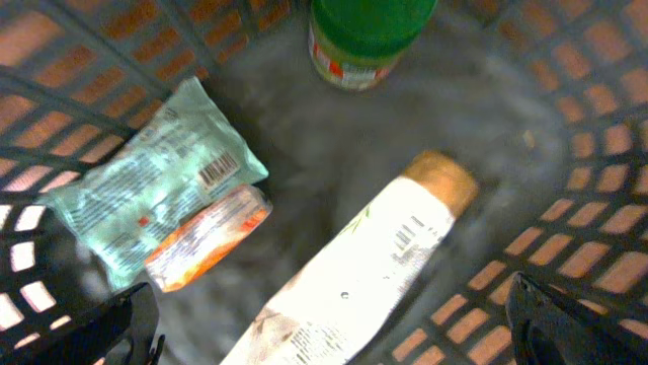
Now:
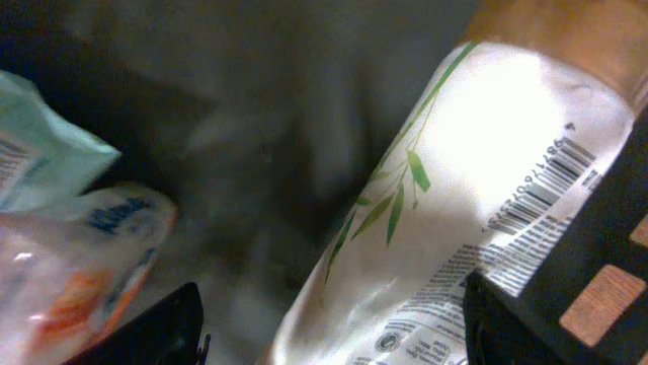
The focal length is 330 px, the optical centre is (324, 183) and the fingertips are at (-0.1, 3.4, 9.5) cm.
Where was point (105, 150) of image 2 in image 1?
[263, 173]
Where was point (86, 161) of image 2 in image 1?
[254, 175]
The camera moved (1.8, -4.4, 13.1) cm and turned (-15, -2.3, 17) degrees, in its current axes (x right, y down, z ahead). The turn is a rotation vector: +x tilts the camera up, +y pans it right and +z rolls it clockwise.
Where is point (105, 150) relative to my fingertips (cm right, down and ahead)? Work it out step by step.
Match in image 1: (263, 173)
Lens distortion: small
Corrected for the turn = (263, 173) rotated by (15, 2.3, -17) degrees = (261, 103)
Disparity in x = 261 - 105 = 156 px
Pixels from centre = 261 - 324 = -63 px
Depth = (focal length * move right - pixels from centre * move ahead) / disparity = (330 * 1.8 - (-63) * 13.1) / 156 = (594 - (-825.3)) / 156 = 1419.3 / 156 = 9.1 cm
Right of the camera = (x - centre x) * depth / focal length = (105 - 324) * 9.1 / 330 = -6.0 cm
Down from the camera = (y - centre y) * depth / focal length = (150 - 183) * 9.1 / 330 = -0.9 cm
Offset = (right, down, depth) - fingertips = (-6.0, -0.9, 9.1) - (-0.1, 3.4, 9.5) = (-5.9, -4.3, -0.4) cm
Between the fingers? no
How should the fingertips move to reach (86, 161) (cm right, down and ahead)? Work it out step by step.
Match in image 1: (254, 175)
Lens distortion: small
Corrected for the turn = (254, 175) rotated by (15, 2.3, -17) degrees = (253, 108)
Disparity in x = 253 - 86 = 167 px
Pixels from centre = 253 - 324 = -71 px
Depth = (focal length * move right - pixels from centre * move ahead) / disparity = (330 * 1.8 - (-71) * 13.1) / 167 = (594 - (-930.1)) / 167 = 1524.1 / 167 = 9.1 cm
Right of the camera = (x - centre x) * depth / focal length = (86 - 324) * 9.1 / 330 = -6.6 cm
Down from the camera = (y - centre y) * depth / focal length = (161 - 183) * 9.1 / 330 = -0.6 cm
Offset = (right, down, depth) - fingertips = (-6.6, -0.6, 9.1) - (-0.1, 3.4, 9.5) = (-6.5, -4.0, -0.4) cm
Between the fingers? no
